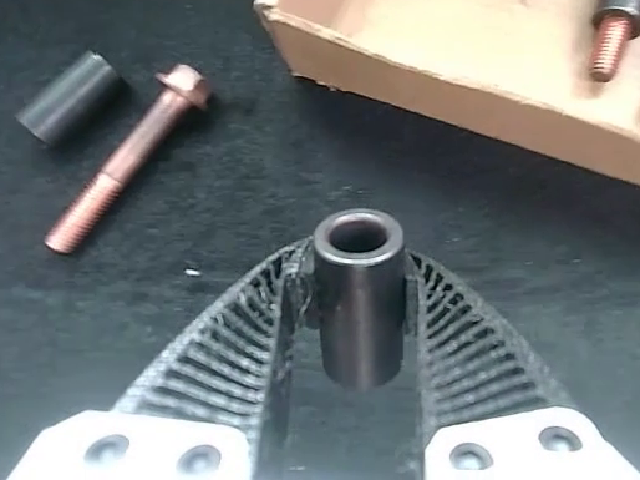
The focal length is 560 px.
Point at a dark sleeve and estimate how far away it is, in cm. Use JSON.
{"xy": [359, 299], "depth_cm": 10.9}
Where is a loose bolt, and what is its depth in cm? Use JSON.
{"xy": [127, 162], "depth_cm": 18.9}
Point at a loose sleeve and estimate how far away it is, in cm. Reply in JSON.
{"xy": [69, 96], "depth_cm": 19.2}
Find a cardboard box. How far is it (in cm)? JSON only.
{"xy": [475, 96], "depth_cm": 16.1}
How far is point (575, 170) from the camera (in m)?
0.183
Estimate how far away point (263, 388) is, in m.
0.087
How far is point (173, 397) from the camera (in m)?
0.087
